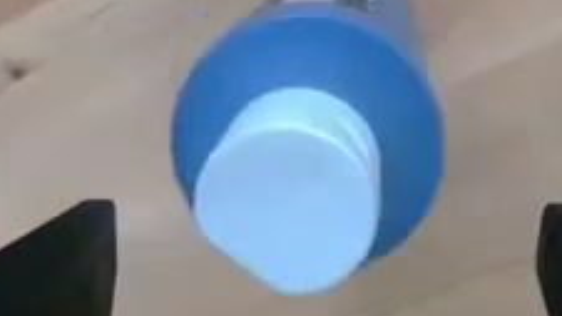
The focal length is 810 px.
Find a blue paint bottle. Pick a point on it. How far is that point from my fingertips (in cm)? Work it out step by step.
Where the fingertips would meet: pixel (328, 255), depth: about 11.0 cm
Blue paint bottle: pixel (307, 123), depth: about 11.5 cm
Forward = object depth - fingertip depth = 11.5 - 11.0 = 0.5 cm
Right of the fingertips: about -0.3 cm
Down from the fingertips: about -1.8 cm
Total distance = sqrt(forward^2 + right^2 + down^2) = sqrt(0.5^2 + (-0.3)^2 + (-1.8)^2) = 1.9 cm
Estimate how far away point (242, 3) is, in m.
0.275
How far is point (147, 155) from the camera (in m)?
0.296
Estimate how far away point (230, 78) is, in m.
0.137
